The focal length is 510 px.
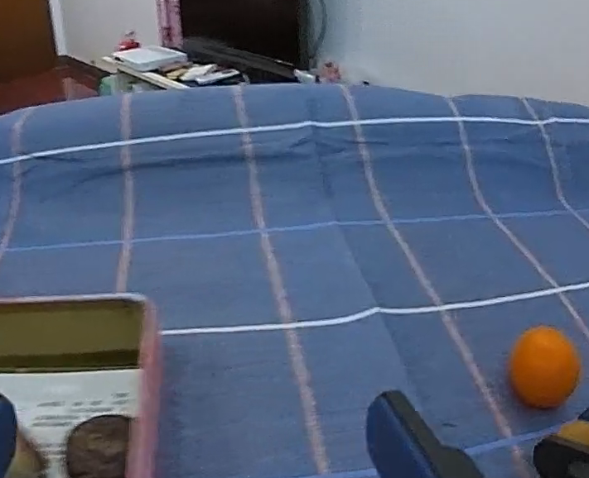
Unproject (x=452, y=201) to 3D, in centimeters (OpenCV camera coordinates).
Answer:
(12.3, -2.9, 37.7)

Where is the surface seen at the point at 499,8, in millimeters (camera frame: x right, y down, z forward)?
(547, -579, 1127)

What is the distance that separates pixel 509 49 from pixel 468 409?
47.00 inches

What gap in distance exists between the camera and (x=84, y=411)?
20.0cm

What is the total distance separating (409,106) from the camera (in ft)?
1.312

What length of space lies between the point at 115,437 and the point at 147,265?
0.146 m

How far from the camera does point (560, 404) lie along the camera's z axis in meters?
0.209

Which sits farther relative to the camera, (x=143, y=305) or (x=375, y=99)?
(x=375, y=99)

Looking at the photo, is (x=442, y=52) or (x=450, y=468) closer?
(x=450, y=468)

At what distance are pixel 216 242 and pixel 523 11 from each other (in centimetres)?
114.0

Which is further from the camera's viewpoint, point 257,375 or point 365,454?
point 257,375

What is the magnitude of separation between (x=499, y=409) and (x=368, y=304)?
93mm

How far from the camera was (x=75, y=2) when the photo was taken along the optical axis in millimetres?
3294

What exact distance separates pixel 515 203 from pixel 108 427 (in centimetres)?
34.5

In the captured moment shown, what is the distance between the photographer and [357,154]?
1.249 ft

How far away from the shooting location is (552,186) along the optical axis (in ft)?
1.315

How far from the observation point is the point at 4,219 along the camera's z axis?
328mm

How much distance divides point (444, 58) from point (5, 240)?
1299 mm

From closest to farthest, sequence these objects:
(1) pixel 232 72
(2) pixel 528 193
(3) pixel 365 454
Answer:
1. (3) pixel 365 454
2. (2) pixel 528 193
3. (1) pixel 232 72

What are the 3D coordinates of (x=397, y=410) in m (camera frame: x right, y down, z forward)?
(0.023, 0.037, 0.104)

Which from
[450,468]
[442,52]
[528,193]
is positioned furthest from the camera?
[442,52]

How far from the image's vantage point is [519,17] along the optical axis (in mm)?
1093

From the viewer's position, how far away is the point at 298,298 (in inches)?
10.90
